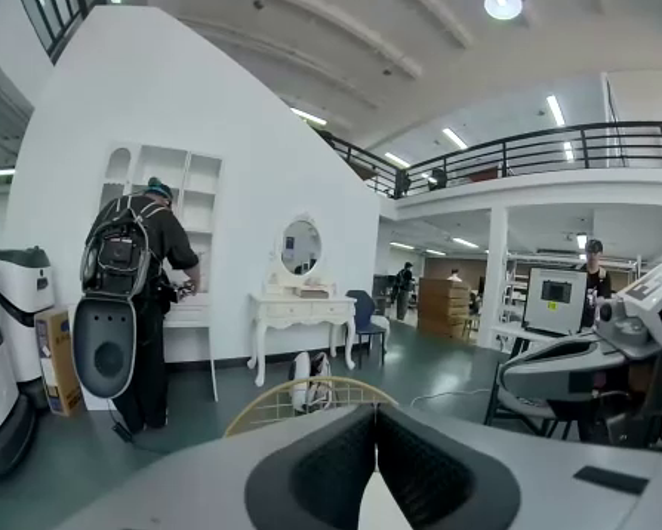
the point at (421, 142) camera distance: 19.6 feet.
the point at (416, 123) distance from viewpoint: 14.6 feet.
farther of the point at (363, 218) and the point at (542, 410): The point at (363, 218).
the point at (253, 163) z distance from camera: 6.6 feet.
